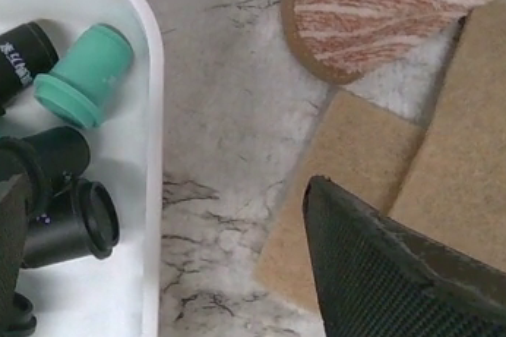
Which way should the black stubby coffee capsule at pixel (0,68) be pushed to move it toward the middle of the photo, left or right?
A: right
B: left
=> A
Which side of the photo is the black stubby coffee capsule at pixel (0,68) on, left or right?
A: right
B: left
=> B
